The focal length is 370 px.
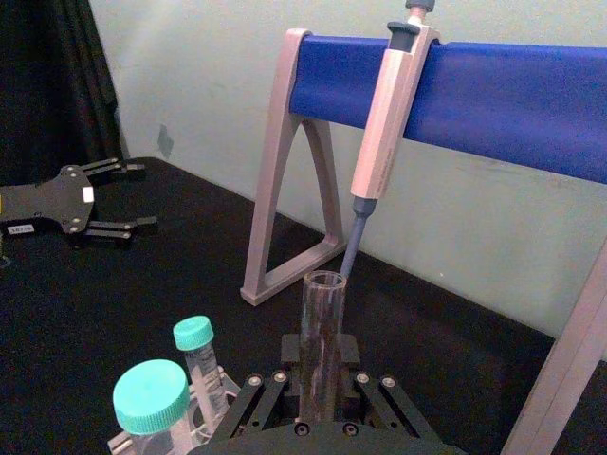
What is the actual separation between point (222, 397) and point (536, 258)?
31.9 centimetres

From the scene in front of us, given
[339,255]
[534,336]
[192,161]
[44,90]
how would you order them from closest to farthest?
[534,336]
[339,255]
[192,161]
[44,90]

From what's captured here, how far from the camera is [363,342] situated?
374mm

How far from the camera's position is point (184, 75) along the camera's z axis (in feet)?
2.169

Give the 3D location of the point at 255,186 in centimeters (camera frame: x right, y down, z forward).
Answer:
(-7.8, -7.1, 63.8)

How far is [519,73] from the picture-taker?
0.730 feet

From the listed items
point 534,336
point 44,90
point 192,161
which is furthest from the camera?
point 44,90

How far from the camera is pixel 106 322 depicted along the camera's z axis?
1.303 ft

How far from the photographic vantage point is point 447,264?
1.426 feet

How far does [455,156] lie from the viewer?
15.11 inches

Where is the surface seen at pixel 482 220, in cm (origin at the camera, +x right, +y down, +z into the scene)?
(18.9, -0.8, 38.8)

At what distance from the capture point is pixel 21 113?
0.805 meters

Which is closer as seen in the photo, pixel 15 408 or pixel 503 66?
pixel 503 66

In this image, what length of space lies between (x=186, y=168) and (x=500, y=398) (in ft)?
2.213

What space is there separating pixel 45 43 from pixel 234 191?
55.3cm

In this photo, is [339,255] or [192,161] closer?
[339,255]

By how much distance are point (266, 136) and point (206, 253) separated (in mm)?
218

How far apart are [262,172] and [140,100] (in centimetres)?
57.6

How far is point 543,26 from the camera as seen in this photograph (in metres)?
0.295

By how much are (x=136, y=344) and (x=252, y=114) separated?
36.9 centimetres

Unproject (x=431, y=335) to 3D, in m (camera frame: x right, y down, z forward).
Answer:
(0.132, 0.110, 0.380)

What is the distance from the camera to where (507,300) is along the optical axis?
0.400 metres

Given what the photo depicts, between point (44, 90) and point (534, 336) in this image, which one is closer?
point (534, 336)
